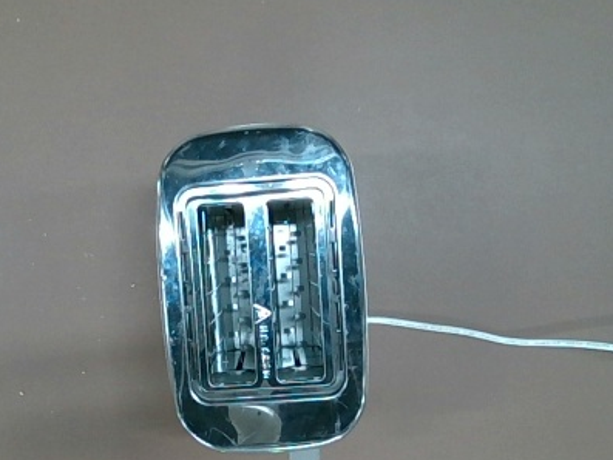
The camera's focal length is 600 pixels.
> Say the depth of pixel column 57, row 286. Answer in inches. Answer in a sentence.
Pixel column 57, row 286 lies at roughly 24.2 in from the camera.
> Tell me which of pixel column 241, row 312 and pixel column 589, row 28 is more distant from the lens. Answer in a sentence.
When pixel column 241, row 312 and pixel column 589, row 28 are compared by camera distance, the farther is pixel column 589, row 28.
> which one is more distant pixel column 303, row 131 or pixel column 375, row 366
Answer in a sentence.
Of the pair pixel column 303, row 131 and pixel column 375, row 366, the one farther out is pixel column 375, row 366.
